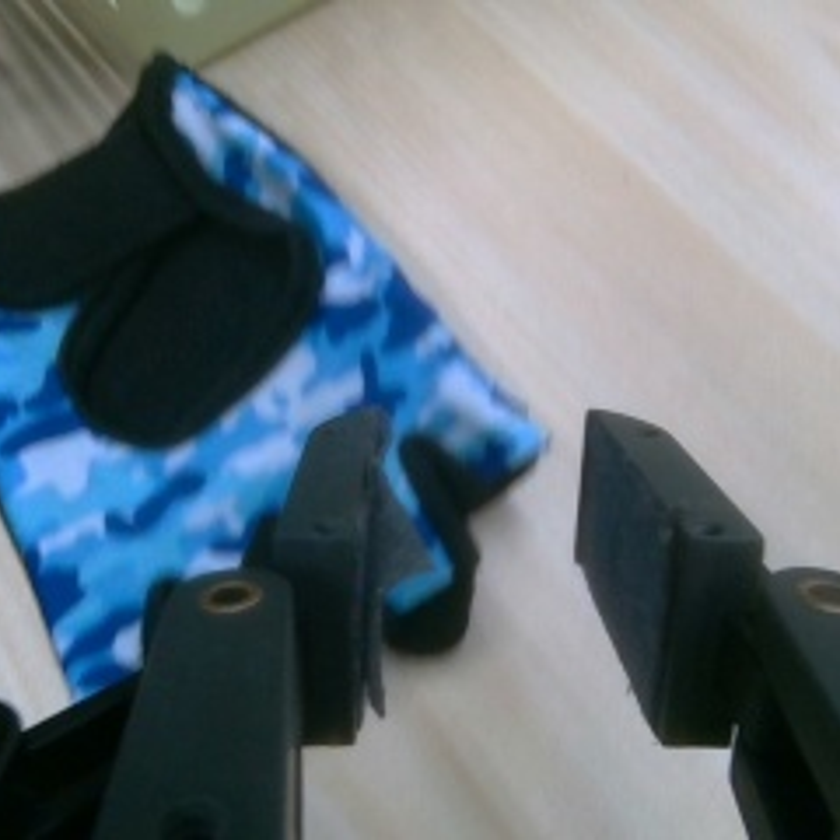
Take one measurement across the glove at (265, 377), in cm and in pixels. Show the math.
True span ≈ 8.1 cm
Edges: (20, 547), (403, 283)
Span in pixels = √((403 - 20)² + (547 - 283)²) = 465 px
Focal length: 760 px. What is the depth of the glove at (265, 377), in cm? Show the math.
Depth = focal length · true span / span in pixels = 760 · 8.1 / 465 = 13.2 cm
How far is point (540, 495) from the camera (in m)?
0.155
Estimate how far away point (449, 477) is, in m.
0.136
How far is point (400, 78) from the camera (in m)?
0.199
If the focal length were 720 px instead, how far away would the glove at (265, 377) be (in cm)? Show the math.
Depth = focal length · true span / span in pixels = 720 · 8.1 / 465 = 12.5 cm
